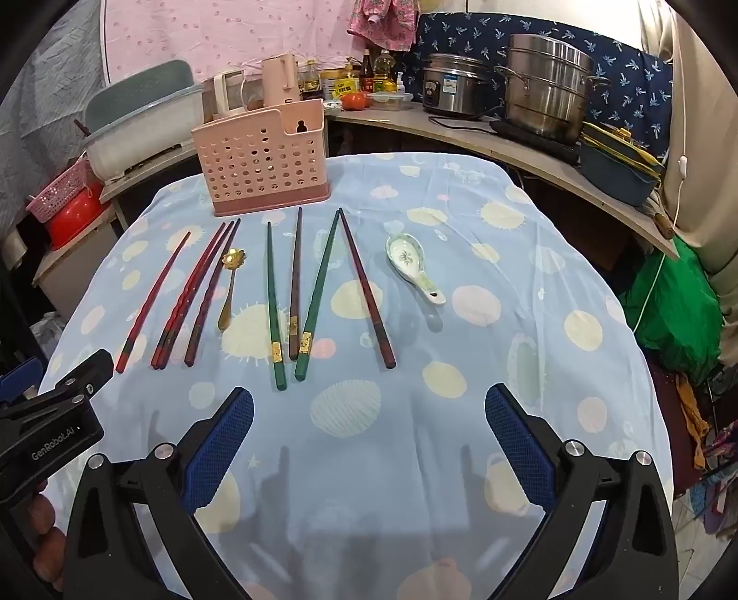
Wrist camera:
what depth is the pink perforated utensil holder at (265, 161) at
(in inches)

Around 13.0 in.

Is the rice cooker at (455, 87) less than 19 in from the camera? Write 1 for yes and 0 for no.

0

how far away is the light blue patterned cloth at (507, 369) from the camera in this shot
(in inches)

Around 7.8 in.

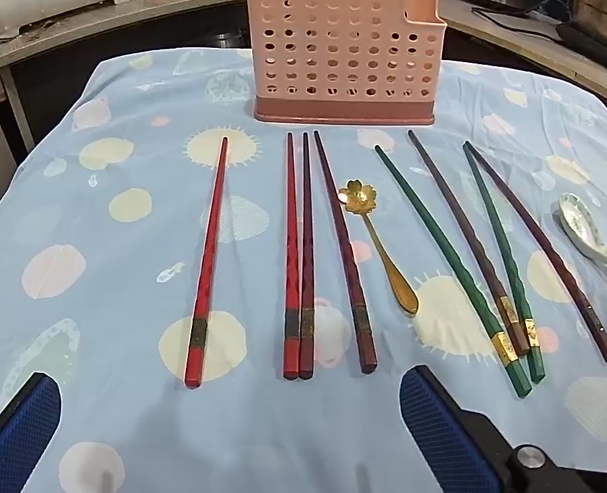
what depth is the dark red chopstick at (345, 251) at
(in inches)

Around 10.4 in.

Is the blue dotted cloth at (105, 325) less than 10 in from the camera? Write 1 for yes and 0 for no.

1

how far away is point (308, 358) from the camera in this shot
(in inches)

Around 8.1 in.

